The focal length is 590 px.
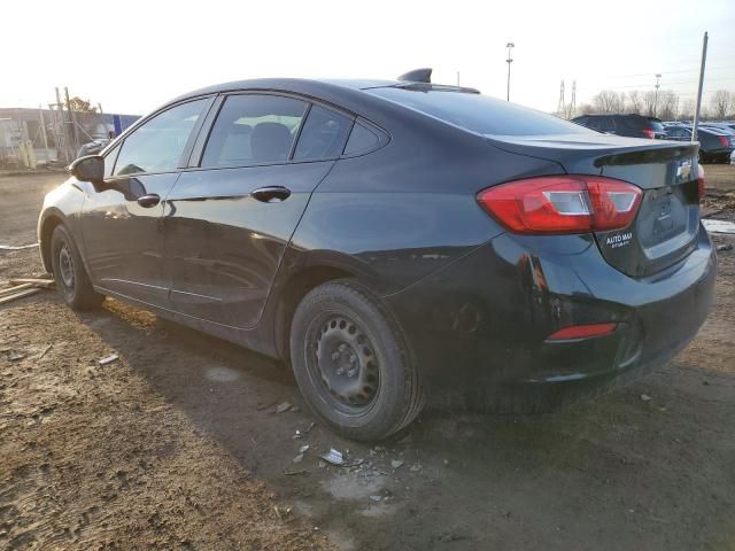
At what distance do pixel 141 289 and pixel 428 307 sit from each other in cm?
231

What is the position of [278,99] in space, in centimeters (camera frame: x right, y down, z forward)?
(-46, -92, 309)

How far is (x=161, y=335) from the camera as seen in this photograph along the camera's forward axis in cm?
429

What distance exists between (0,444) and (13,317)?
2.31m

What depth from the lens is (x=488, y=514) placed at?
2225 mm

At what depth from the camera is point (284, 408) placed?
10.2 feet

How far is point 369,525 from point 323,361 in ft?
2.70

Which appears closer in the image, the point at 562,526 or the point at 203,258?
the point at 562,526

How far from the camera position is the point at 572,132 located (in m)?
2.94

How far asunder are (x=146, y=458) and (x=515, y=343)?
5.64ft

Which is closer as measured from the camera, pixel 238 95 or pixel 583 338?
pixel 583 338

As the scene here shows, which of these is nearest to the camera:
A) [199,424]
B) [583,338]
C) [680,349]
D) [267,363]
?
[583,338]

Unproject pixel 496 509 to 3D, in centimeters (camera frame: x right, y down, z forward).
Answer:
(49, 89, 226)

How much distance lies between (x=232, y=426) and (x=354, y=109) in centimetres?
164

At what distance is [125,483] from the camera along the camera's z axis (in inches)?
97.4

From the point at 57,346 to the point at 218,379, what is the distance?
1.41 m

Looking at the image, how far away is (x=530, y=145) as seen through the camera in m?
2.24

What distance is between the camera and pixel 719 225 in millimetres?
7941

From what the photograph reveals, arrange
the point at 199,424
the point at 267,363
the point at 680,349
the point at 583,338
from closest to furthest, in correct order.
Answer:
the point at 583,338 < the point at 680,349 < the point at 199,424 < the point at 267,363

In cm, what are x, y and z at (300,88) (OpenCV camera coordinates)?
(-34, -94, 298)

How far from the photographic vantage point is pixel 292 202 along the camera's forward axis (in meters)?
2.75

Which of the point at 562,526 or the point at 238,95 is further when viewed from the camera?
the point at 238,95

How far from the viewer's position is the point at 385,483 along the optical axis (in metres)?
2.44
